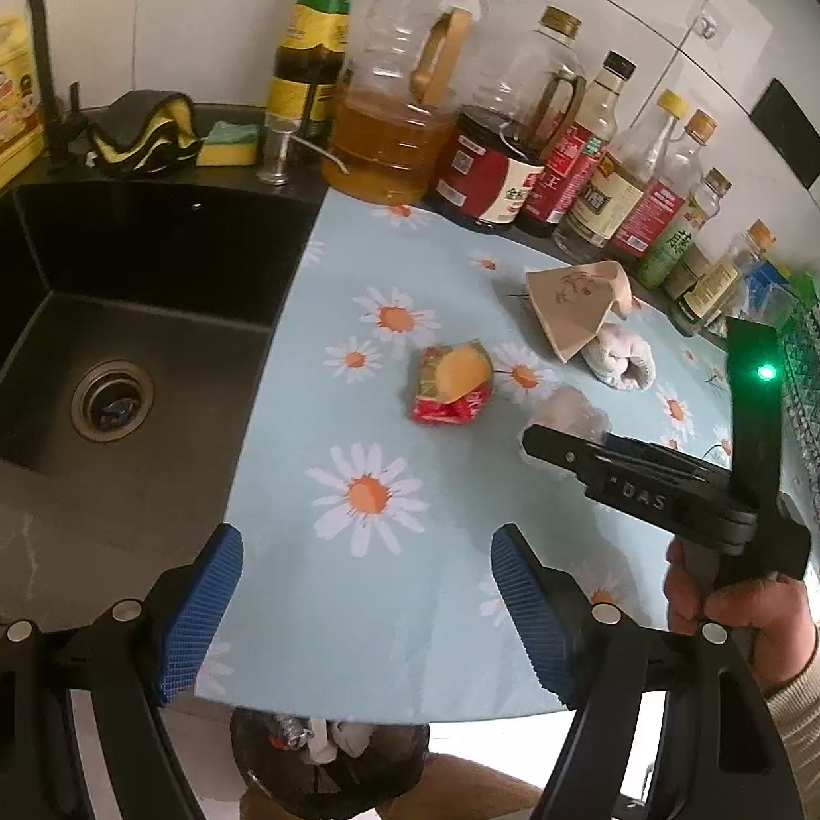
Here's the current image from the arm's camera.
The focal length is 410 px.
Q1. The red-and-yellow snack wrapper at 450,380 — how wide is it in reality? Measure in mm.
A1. 50

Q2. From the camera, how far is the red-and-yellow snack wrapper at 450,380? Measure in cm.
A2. 25.1

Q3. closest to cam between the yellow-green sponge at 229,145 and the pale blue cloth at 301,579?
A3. pale blue cloth

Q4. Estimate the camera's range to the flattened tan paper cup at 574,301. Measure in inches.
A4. 10.9

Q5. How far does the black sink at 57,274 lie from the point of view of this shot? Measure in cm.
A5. 40.9

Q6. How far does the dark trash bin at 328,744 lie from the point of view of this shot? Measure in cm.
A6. 44.9

